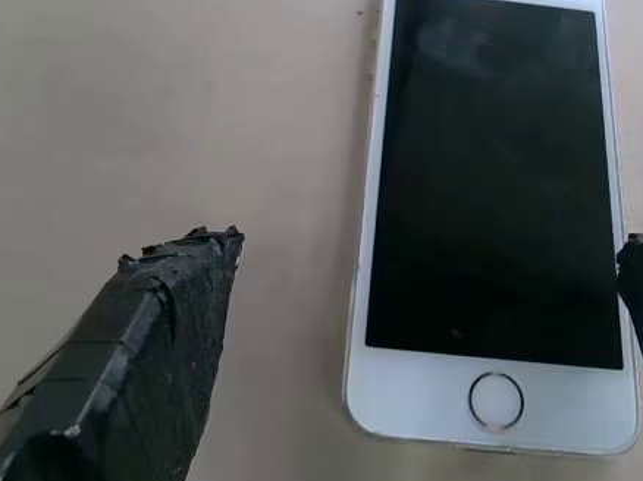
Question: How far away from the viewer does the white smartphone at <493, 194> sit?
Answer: 116 millimetres

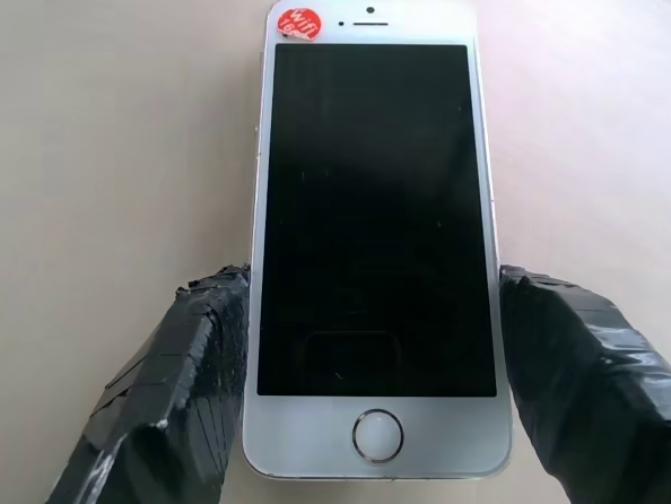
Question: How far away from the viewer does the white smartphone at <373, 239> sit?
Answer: 96 millimetres

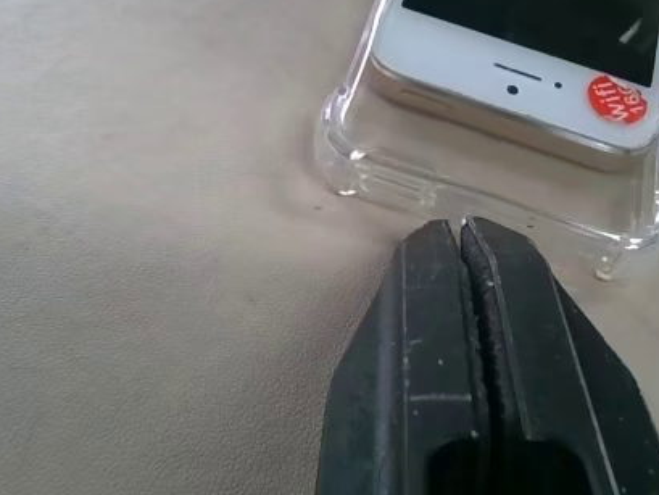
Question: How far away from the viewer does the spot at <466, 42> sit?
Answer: 111 millimetres

